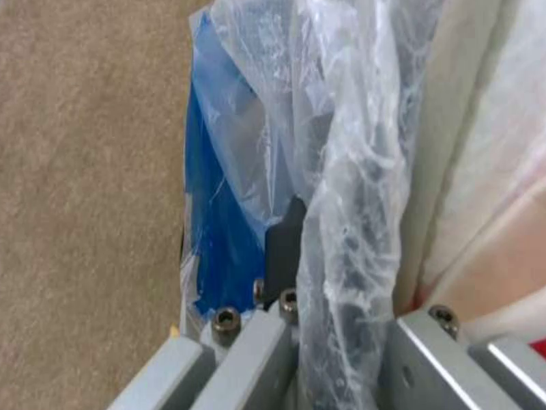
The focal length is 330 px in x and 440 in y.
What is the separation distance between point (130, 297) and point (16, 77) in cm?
25.8

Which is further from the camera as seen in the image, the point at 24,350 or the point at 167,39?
the point at 167,39

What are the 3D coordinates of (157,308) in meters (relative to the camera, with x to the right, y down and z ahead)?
(-0.139, 0.093, 0.398)

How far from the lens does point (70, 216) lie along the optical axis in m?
0.40

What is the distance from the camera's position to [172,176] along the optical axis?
436 millimetres

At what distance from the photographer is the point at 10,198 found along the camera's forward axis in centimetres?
39.4

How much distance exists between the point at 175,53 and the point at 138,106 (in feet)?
0.26

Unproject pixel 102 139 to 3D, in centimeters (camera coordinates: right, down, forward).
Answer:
(-21.8, -6.2, 42.8)

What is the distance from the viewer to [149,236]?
0.41 metres

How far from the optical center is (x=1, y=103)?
1.362 feet

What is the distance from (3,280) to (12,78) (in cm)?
19.1

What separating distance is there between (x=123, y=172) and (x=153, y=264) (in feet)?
0.32

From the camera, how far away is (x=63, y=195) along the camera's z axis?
1.329 feet

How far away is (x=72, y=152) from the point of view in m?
0.42

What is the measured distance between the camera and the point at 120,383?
372mm

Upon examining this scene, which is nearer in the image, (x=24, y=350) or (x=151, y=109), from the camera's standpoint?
(x=24, y=350)

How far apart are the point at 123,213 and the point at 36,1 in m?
0.25

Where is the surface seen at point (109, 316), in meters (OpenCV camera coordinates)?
(-0.191, 0.098, 0.386)

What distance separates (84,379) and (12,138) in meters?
0.24

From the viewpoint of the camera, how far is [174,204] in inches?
16.87

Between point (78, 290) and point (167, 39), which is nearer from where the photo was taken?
point (78, 290)
